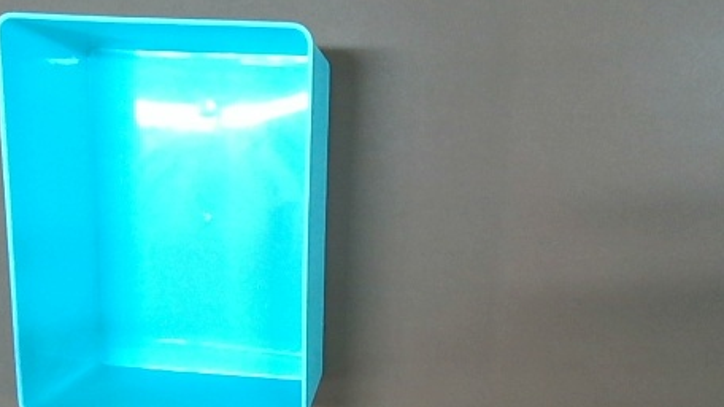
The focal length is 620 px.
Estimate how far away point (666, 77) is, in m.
0.530
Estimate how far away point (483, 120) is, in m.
0.544
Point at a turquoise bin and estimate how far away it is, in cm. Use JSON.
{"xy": [167, 140], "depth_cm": 56.1}
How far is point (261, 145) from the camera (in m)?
0.557
